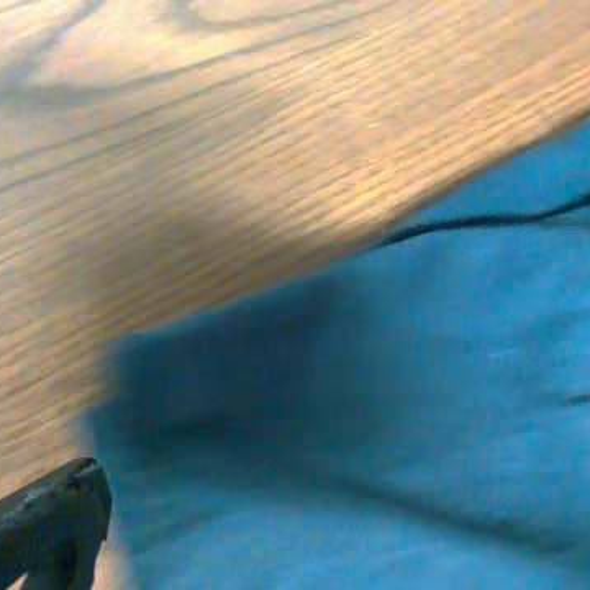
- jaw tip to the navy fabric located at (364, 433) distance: 4.8 inches
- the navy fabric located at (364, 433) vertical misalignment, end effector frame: 2.9 inches down
